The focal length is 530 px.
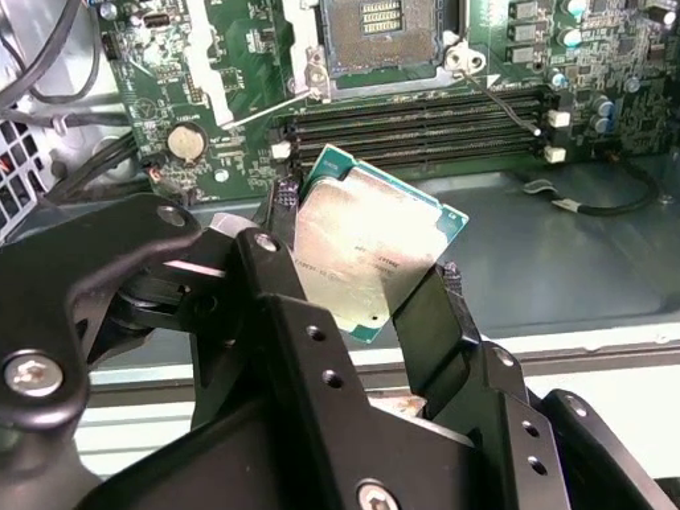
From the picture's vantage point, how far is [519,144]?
29.9cm

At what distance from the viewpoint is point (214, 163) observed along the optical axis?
30.5 centimetres

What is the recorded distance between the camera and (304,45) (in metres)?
0.262

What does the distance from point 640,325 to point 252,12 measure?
8.72 inches

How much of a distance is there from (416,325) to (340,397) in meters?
0.073

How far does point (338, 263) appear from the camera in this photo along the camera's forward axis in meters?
0.152

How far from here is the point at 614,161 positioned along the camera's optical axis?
0.295 m

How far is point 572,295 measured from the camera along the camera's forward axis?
0.220 meters

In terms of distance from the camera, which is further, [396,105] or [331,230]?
[396,105]

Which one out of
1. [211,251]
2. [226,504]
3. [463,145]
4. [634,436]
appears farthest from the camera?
[463,145]

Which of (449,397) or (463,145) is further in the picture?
(463,145)

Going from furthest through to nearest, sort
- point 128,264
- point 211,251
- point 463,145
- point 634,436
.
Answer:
1. point 463,145
2. point 634,436
3. point 211,251
4. point 128,264

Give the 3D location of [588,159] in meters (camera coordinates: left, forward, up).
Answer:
(-0.141, 0.305, 0.055)

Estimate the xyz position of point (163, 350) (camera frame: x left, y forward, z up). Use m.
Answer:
(0.068, 0.198, -0.037)

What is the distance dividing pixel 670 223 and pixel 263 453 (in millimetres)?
250

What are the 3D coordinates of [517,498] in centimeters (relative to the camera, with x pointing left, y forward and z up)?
(-2.6, 7.6, -3.6)

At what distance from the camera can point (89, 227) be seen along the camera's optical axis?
93 millimetres

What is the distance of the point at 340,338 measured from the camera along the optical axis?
0.090 m

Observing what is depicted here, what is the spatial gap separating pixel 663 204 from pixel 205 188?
0.246 metres

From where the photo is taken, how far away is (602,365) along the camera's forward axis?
0.189 m

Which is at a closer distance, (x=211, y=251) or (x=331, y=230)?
(x=211, y=251)

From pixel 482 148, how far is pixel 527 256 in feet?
0.266

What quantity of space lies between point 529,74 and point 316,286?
19.4 cm
